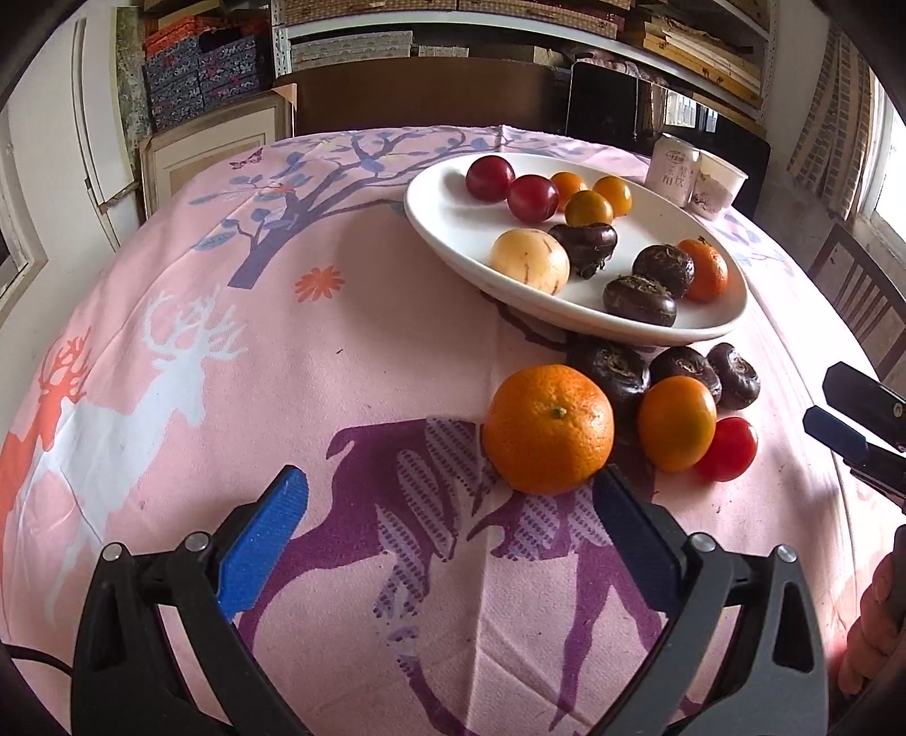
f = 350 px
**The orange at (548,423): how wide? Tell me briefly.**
Measured across, the orange at (548,423) comes to 4.4 centimetres.

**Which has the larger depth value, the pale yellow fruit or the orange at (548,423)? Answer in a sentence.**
Out of the pale yellow fruit and the orange at (548,423), the one further from the camera is the pale yellow fruit.

